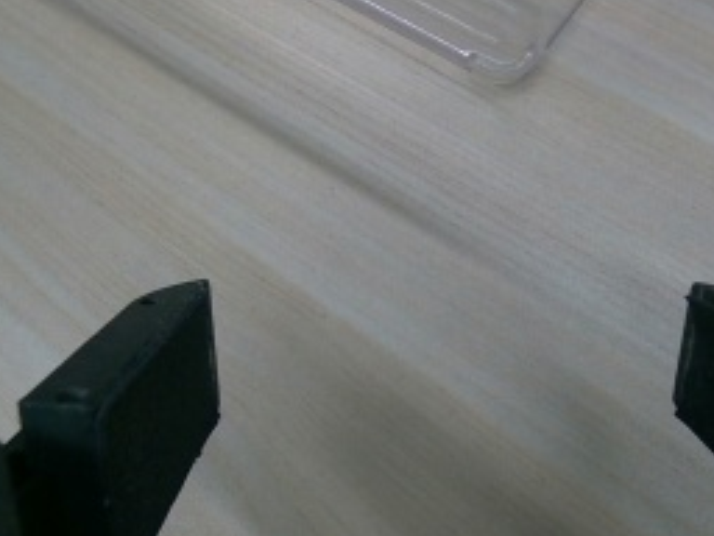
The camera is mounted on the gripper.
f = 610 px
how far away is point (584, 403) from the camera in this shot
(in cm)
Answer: ~12.2 cm.
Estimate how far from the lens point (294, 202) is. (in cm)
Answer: ~14.6 cm.
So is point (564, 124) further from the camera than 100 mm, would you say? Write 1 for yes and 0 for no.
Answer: 1
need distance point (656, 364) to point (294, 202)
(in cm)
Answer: ~8.8 cm.
